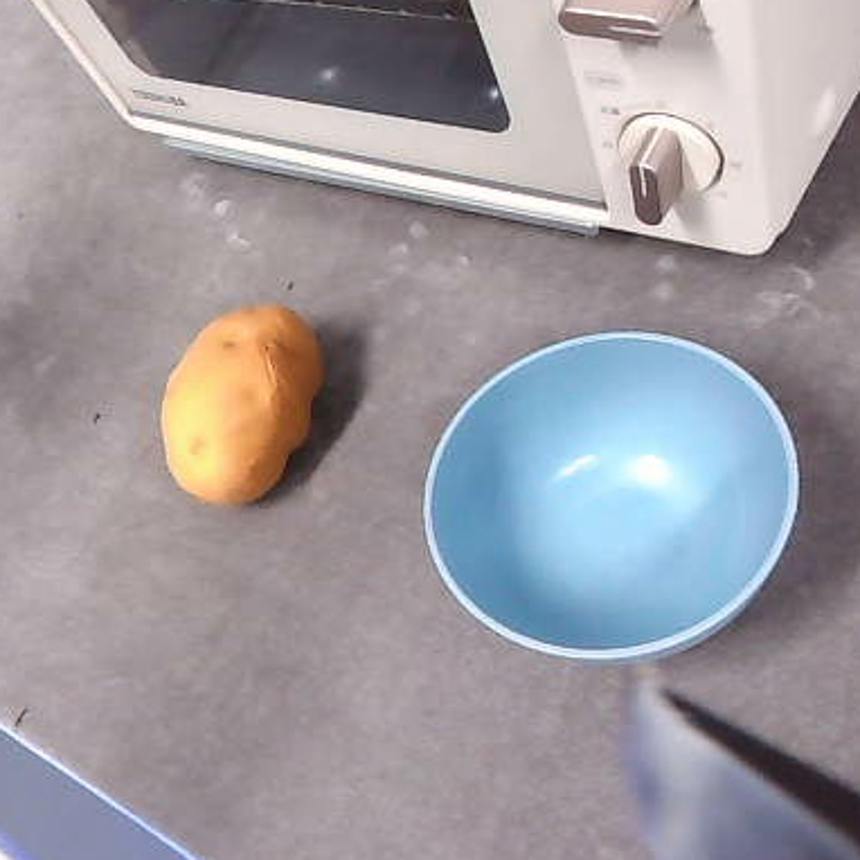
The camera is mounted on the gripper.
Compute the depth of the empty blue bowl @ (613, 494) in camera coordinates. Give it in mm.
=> 394 mm.
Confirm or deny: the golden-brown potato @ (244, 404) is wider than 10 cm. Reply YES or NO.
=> NO.
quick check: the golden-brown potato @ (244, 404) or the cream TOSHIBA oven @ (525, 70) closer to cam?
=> The cream TOSHIBA oven.
